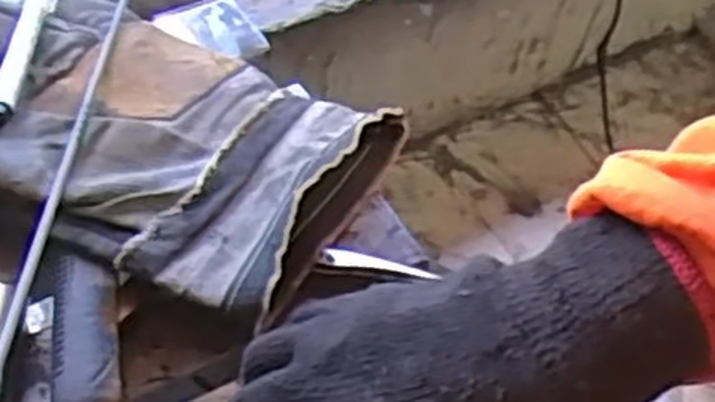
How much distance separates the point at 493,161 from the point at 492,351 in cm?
135.4

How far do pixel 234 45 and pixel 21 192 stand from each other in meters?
0.163

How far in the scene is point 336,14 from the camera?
1284mm

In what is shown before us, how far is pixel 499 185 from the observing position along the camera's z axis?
1.604 m

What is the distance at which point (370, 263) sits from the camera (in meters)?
0.418

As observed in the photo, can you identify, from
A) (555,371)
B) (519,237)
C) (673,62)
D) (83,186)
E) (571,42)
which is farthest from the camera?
(673,62)

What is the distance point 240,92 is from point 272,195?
0.070 metres

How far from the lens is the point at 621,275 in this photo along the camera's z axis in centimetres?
30.8

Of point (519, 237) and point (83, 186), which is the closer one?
point (83, 186)

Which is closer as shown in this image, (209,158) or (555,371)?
(555,371)

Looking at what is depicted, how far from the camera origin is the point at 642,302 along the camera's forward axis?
30.1 centimetres

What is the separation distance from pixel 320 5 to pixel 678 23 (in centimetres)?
87.8

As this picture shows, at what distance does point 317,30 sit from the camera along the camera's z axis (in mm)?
1286

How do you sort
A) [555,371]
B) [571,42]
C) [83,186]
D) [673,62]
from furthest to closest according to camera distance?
1. [673,62]
2. [571,42]
3. [83,186]
4. [555,371]

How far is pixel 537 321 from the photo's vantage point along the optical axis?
30.5 centimetres

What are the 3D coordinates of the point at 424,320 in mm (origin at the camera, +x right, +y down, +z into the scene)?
(22, 38, 313)

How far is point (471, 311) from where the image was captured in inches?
12.23

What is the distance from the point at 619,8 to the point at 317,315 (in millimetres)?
1467

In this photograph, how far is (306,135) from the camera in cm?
44.6

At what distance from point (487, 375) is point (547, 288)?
38mm

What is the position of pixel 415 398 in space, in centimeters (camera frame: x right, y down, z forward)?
(1.7, 5.9, 29.2)

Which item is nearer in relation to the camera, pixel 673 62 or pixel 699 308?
pixel 699 308

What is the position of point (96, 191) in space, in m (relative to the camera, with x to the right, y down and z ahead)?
(-0.109, -0.004, 0.395)
